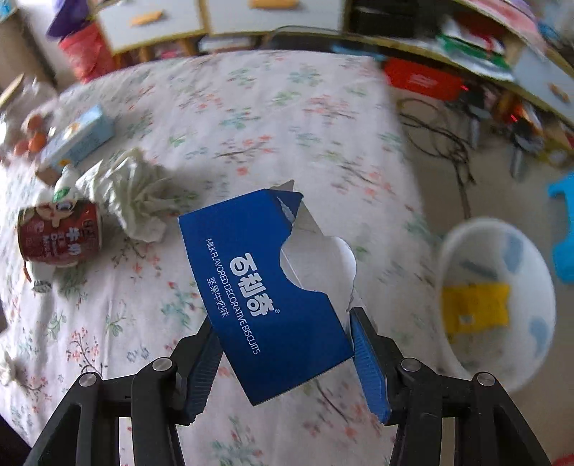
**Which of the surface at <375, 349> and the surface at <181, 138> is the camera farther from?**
The surface at <181, 138>

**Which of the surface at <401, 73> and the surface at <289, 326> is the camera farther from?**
The surface at <401, 73>

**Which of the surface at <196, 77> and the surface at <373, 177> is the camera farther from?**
The surface at <196, 77>

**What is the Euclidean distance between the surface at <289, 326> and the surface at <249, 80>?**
Around 302 millimetres

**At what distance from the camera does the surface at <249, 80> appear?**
Around 261 millimetres

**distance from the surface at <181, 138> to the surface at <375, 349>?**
Around 271 millimetres

